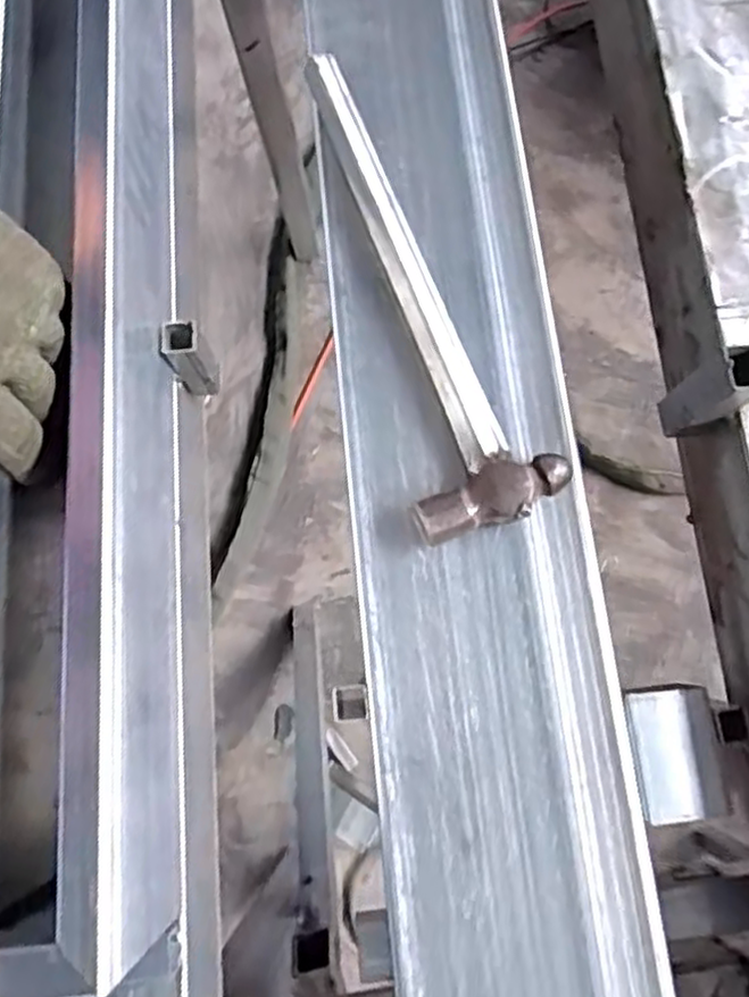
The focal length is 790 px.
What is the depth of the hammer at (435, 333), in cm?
52.2
